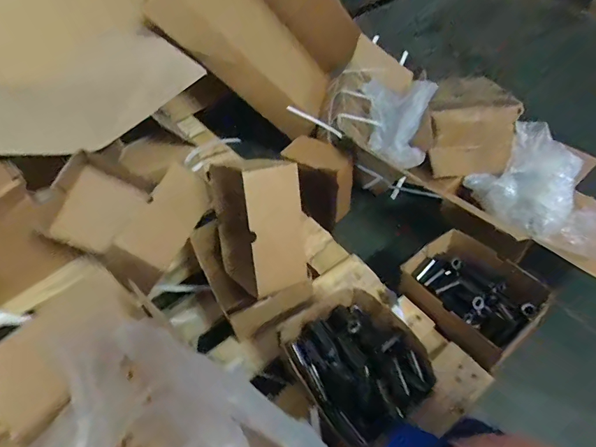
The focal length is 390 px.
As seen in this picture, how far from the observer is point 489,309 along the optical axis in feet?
2.17

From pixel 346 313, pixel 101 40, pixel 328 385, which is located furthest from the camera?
pixel 101 40

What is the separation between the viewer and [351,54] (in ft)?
3.63

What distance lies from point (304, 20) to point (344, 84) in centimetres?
33.7

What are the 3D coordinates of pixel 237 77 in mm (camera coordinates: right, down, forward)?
(-147, -354, 951)

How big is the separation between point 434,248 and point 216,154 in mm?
540

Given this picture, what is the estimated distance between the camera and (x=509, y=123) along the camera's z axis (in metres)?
0.92

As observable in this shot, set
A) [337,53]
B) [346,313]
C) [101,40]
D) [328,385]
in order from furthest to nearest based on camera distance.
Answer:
[337,53], [101,40], [346,313], [328,385]

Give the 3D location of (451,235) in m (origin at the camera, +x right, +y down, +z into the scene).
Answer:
(0.285, 0.021, 0.727)

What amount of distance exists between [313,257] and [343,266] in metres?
0.07

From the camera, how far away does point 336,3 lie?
1065 mm

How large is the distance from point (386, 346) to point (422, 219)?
412 mm

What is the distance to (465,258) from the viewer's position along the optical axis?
703 millimetres

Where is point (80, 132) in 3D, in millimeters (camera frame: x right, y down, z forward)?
(-506, -212, 914)

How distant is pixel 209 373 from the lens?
397 millimetres

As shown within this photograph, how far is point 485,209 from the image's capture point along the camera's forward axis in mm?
855

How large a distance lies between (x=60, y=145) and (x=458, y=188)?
92.1 cm

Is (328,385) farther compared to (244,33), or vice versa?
(244,33)

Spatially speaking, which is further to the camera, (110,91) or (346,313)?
(110,91)

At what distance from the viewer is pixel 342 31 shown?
1.10 meters

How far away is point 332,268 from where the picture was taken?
30.14 inches

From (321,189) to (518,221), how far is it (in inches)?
16.77
